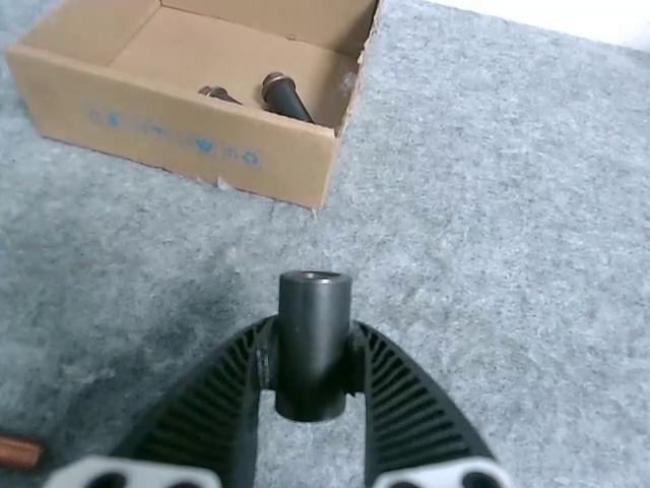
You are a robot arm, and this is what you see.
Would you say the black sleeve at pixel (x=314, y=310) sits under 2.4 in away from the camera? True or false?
False
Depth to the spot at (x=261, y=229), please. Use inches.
Roughly 8.7 in
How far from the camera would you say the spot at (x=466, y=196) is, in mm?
Roughly 256 mm
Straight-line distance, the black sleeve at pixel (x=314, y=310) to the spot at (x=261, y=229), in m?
Roughly 0.115 m
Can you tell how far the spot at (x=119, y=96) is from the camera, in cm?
Roughly 20.1 cm
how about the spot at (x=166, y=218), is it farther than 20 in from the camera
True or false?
False
